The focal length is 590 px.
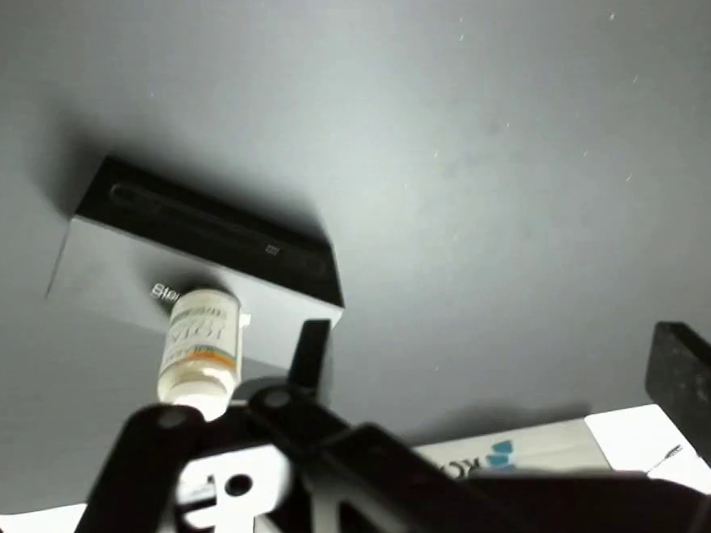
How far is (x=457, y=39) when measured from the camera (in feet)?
1.491

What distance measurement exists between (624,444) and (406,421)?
30.9cm

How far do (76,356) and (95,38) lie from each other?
0.304 metres

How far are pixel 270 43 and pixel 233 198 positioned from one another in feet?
0.431

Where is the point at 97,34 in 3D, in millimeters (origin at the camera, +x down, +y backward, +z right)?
(-162, -425, -179)

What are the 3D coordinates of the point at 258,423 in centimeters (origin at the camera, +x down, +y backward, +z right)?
(2.9, -10.9, -1.8)

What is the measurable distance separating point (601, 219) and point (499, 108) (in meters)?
0.166

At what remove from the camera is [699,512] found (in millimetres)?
79

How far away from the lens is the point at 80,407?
62.1 centimetres

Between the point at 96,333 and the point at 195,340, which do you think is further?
the point at 96,333

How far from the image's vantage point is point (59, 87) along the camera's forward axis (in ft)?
1.447

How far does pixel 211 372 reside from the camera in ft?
1.190

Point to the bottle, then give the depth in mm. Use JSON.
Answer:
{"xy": [203, 346], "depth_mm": 378}

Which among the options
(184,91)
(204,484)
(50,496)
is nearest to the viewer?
(204,484)

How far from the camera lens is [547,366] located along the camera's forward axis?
2.216 feet

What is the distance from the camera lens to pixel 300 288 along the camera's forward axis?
0.455m

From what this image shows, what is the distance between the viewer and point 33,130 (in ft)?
1.498
